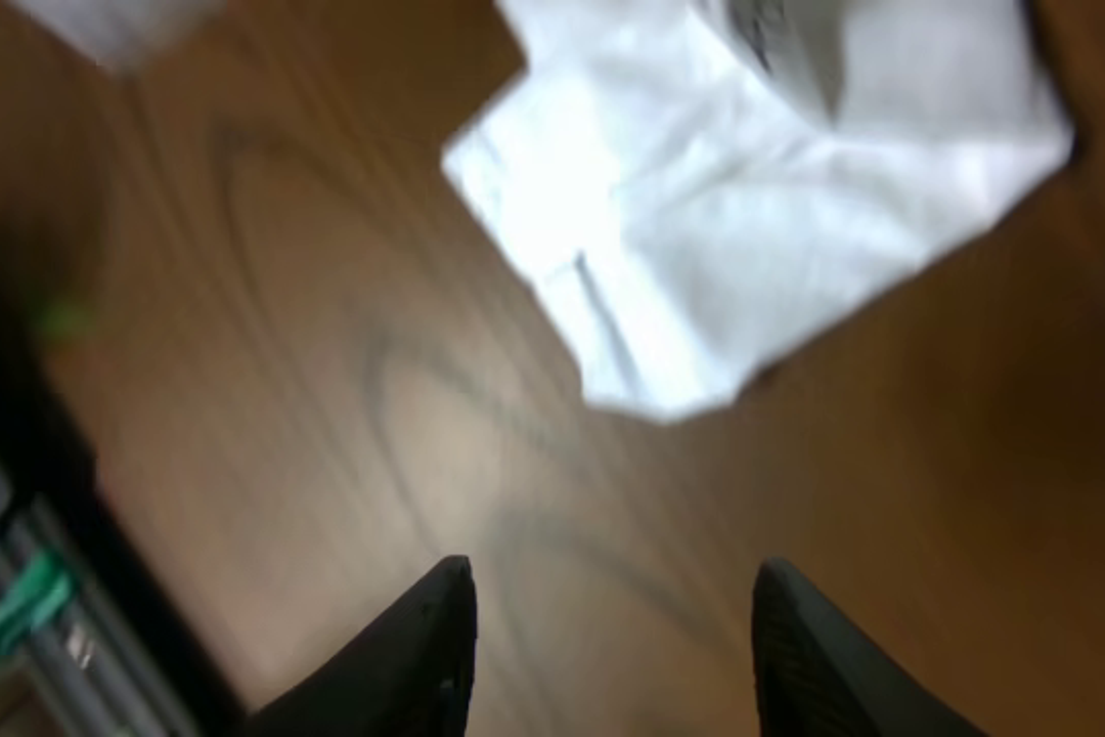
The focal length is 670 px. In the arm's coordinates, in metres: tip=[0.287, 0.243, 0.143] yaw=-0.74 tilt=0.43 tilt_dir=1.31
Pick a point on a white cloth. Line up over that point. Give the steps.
White cloth: pixel (704, 213)
Spot straight below the gripper: (703, 442)
Offset right in the picture ≈ 0.001 m
Offset up in the picture ≈ 0.082 m
Picture right, in the arm's axes = (cos(yaw), sin(yaw)) = (cos(-0.74), sin(-0.74)) = (0.738, -0.674)
Picture up, in the arm's axes = (-sin(yaw), cos(yaw)) = (0.674, 0.738)
Move = offset right · picture right + offset up · picture up = 0.001 · (0.738, -0.674) + 0.082 · (0.674, 0.738) = (0.056, 0.060) m
New position = tip + move = (0.287, 0.243) + (0.056, 0.060) = (0.343, 0.303) m
Length of the move = √(0.056² + 0.060²) = 0.082 m
Lined up to begin with (within 0.02 m)? 0.082 ≥ 0.02, so no
